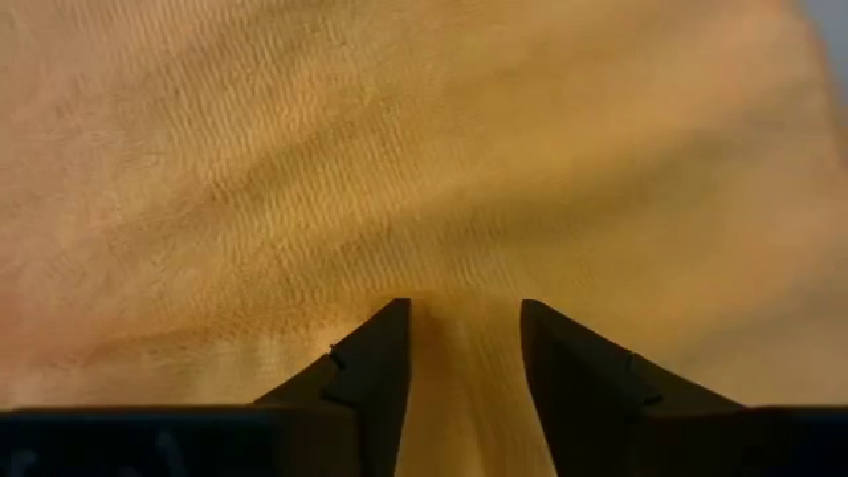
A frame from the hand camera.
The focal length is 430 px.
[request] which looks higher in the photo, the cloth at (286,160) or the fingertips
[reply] the cloth at (286,160)
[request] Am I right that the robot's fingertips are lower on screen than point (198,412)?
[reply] no
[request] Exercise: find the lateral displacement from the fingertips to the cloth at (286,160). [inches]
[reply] left by 1.8 in
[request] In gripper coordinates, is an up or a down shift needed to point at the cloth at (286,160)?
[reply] up
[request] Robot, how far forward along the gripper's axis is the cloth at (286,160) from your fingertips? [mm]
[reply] 14 mm
